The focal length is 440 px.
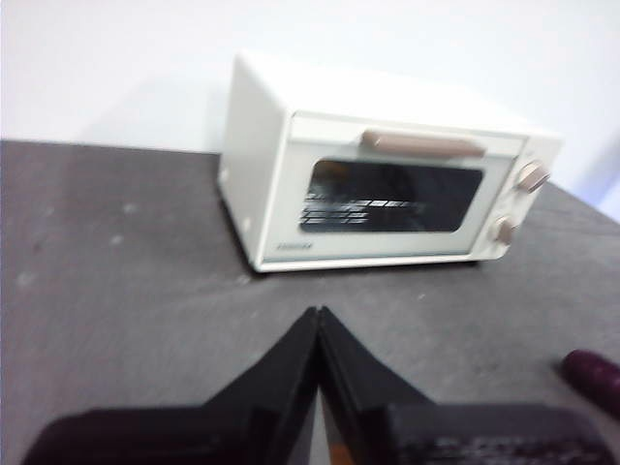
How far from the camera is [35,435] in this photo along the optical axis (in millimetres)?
299

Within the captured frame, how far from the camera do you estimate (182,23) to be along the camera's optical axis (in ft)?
2.13

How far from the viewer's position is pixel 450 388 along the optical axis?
425 mm

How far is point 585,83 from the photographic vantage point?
103.8 centimetres

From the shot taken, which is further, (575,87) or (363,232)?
(575,87)

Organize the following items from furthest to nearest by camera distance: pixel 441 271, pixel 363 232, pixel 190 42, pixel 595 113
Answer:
pixel 595 113
pixel 190 42
pixel 441 271
pixel 363 232

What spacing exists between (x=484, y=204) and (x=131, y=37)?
54.1 cm

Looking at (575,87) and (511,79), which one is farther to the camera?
(575,87)

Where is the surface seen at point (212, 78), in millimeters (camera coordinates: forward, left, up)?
(710, 168, 248)

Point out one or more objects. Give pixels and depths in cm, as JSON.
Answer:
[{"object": "oven", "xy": [387, 174], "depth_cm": 46.4}]

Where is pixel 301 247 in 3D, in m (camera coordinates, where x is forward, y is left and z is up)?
(0.475, 0.017, -0.016)

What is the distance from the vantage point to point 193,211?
593 mm

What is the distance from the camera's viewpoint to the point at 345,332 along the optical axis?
0.11 meters

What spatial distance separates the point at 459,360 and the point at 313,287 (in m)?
0.18

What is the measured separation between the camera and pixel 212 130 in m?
0.76

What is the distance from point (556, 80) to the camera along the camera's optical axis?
99.9 centimetres

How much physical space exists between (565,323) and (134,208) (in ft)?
1.88

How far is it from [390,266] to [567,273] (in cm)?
30.8
